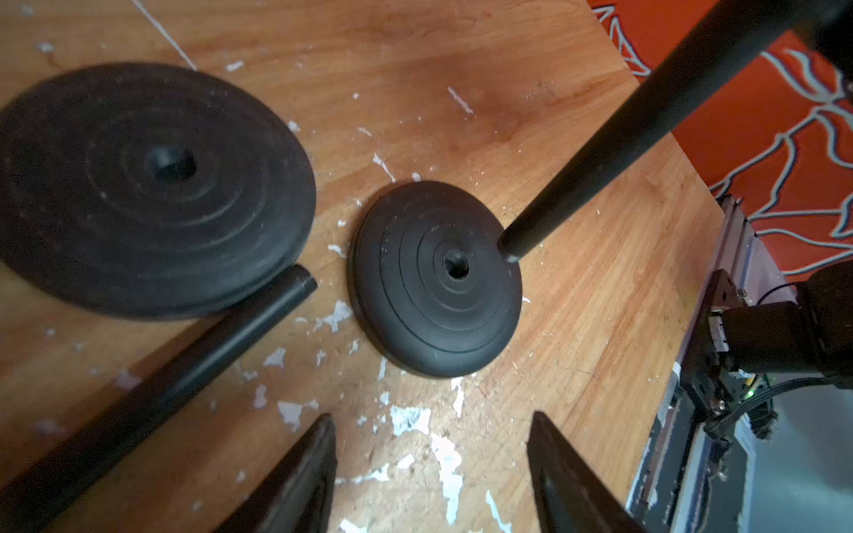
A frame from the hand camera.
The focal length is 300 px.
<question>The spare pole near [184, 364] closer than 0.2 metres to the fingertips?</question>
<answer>Yes.</answer>
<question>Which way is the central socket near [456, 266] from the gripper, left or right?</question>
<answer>Going by the photo, right.</answer>
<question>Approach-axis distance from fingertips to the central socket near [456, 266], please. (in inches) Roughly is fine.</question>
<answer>4 inches more.</answer>
